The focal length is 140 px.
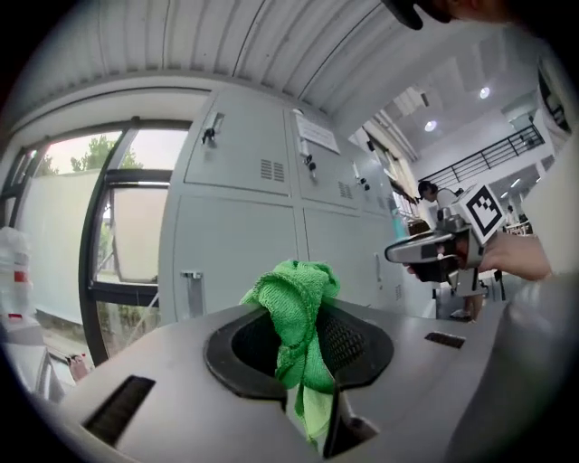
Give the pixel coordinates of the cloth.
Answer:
(292, 294)

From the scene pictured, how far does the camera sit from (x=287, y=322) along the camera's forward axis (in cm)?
9.1

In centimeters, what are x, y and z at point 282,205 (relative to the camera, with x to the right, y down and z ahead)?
(-2.4, -6.4, 34.3)

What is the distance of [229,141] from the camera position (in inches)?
12.36

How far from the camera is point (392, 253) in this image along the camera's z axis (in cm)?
19.8

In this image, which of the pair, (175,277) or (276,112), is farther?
(276,112)

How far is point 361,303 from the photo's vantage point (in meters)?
0.394

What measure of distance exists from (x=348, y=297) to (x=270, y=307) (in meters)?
0.371

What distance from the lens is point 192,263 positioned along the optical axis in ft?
0.712

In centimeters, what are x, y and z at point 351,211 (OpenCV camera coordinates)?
(22.0, -7.3, 48.1)

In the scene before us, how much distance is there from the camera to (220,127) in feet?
1.016

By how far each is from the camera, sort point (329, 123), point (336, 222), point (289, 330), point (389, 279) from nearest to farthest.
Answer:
point (289, 330), point (336, 222), point (389, 279), point (329, 123)

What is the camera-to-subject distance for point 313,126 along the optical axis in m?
0.529

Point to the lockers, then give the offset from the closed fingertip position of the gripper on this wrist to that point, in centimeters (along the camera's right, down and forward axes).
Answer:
(241, 225), offset (-11.7, -6.5, 17.0)

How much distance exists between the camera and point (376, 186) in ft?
2.194

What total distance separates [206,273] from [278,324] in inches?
7.91

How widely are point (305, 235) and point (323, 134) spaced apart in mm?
510

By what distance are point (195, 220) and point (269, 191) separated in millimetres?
182

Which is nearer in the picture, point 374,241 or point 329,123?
point 374,241
